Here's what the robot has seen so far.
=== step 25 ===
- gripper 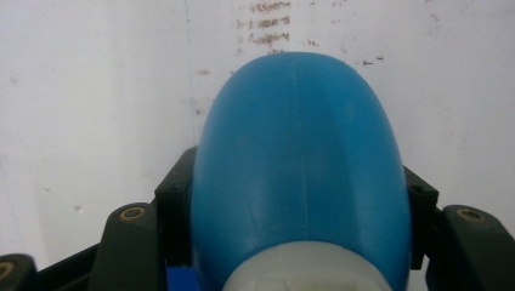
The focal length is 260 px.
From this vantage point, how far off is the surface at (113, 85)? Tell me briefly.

It's roughly 0.210m from the lens.

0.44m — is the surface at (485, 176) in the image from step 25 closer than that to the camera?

Yes.

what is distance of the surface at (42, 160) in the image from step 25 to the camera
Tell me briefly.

Estimated at 0.230m.

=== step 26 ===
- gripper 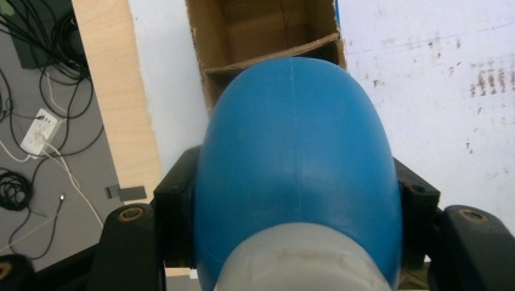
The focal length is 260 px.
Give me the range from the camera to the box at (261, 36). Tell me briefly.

It's about 0.330m away.

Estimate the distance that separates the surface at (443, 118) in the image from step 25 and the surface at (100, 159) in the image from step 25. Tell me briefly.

About 0.285m apart.

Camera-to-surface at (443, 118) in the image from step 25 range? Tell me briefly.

Estimated at 0.205m.

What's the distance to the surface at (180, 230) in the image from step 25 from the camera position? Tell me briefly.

Maybe 0.078m.

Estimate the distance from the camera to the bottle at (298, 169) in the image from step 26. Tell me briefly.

I'd say 0.068m.

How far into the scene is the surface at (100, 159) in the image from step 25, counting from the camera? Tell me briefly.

0.226m from the camera.

